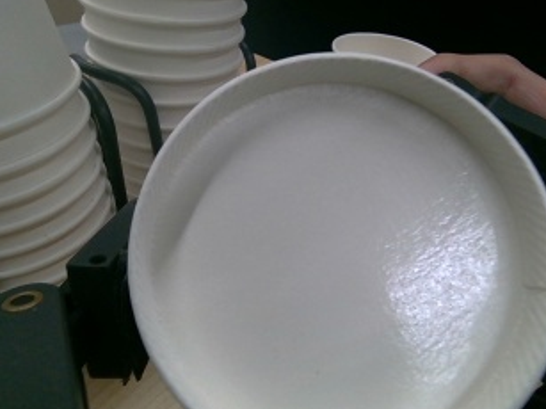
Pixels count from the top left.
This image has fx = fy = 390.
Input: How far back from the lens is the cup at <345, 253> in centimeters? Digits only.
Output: 8.0
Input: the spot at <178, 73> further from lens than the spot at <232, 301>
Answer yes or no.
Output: yes
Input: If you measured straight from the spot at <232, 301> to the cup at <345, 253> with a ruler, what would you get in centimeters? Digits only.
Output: 2.5
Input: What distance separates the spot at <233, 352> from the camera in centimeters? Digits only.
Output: 7.4
